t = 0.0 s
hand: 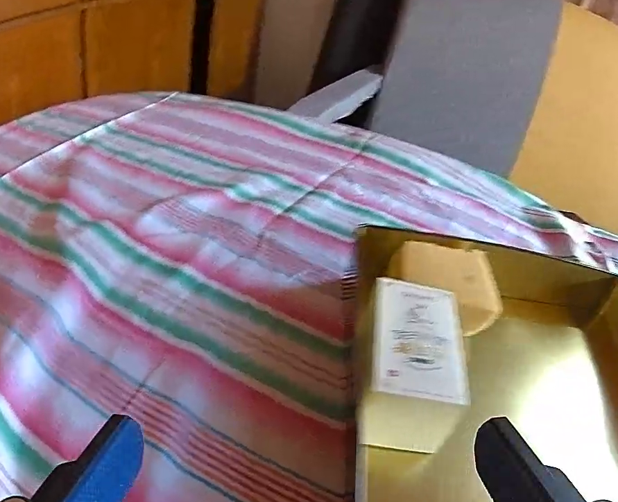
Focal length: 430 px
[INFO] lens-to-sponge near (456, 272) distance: 12 inches
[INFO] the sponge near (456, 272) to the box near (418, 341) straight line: 3 inches
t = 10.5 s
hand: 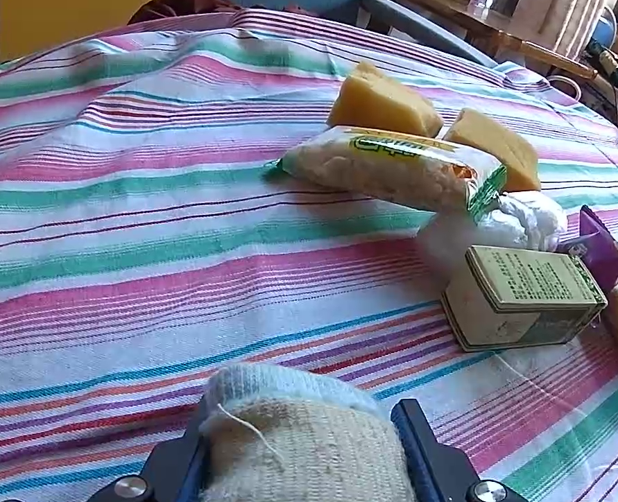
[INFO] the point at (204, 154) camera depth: 8 inches
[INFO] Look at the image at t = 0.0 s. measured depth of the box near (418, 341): 9 inches
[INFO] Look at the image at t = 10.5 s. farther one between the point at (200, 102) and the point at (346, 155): The point at (200, 102)
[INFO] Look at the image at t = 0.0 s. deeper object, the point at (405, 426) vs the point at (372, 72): The point at (372, 72)
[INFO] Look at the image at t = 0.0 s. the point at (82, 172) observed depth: 17 inches
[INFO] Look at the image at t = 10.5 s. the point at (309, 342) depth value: 6 inches
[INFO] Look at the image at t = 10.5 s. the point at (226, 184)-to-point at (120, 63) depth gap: 2 inches
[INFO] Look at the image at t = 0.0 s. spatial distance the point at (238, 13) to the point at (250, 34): 4 inches
